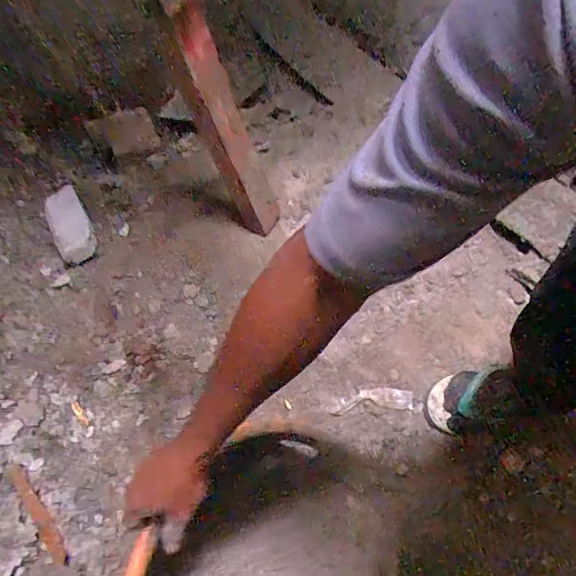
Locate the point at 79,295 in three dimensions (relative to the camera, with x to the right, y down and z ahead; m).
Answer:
(-0.442, 0.016, 0.945)

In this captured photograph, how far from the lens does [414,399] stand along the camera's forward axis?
83.1cm

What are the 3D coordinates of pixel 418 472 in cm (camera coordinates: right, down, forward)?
(22.6, 32.0, 77.2)

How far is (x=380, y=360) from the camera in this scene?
2.856 ft

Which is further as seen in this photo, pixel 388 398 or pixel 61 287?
pixel 61 287

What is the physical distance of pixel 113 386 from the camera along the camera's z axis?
82.4 cm

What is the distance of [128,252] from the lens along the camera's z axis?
38.80 inches

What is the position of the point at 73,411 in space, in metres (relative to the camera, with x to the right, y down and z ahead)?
(-0.384, 0.221, 0.801)

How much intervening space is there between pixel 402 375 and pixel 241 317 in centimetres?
34.9

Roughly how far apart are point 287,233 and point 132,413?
1.712 ft

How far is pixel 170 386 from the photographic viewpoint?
2.753 ft

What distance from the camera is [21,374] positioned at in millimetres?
845

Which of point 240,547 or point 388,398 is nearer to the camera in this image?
point 240,547

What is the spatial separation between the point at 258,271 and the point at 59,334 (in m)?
0.426

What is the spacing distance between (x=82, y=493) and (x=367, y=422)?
493mm

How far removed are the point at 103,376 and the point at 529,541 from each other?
2.570ft

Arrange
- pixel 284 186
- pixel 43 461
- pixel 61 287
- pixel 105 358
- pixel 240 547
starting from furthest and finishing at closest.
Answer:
1. pixel 284 186
2. pixel 61 287
3. pixel 105 358
4. pixel 43 461
5. pixel 240 547

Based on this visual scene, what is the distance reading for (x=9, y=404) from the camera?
0.808 metres

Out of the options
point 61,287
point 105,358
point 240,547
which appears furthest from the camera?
point 61,287

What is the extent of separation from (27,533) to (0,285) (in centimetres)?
51.8

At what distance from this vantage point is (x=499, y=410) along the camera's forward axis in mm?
805

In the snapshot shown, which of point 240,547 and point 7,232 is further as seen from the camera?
point 7,232

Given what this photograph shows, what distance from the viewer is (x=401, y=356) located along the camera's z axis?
873mm
